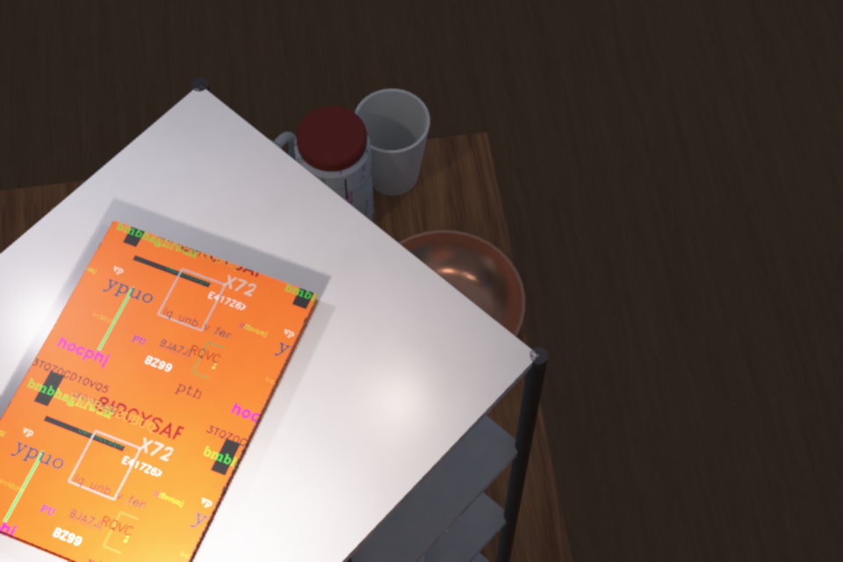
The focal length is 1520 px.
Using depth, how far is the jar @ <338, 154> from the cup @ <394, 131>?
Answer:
Measured point to point, the jar @ <338, 154> and the cup @ <394, 131> are 0.16 m apart.
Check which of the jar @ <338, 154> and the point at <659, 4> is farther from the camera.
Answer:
Ranking the jar @ <338, 154> and the point at <659, 4> by depth, the farther comes out as the point at <659, 4>.
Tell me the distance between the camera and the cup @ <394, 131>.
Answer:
The depth of the cup @ <394, 131> is 1.56 m.
